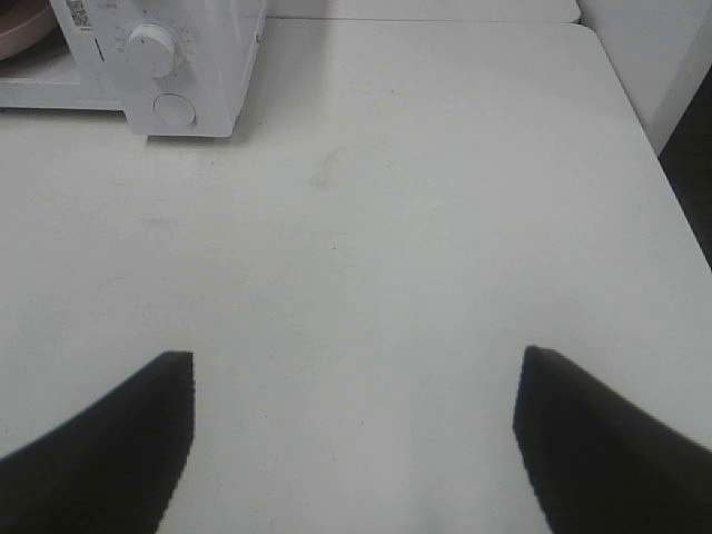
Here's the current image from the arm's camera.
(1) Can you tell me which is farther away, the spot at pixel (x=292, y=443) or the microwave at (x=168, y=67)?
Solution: microwave at (x=168, y=67)
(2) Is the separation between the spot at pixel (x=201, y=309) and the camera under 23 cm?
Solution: no
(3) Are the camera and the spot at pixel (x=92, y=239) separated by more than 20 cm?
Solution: yes
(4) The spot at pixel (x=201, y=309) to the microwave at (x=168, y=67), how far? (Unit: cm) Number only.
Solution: 19.1
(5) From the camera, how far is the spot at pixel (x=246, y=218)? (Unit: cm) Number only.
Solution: 47.0
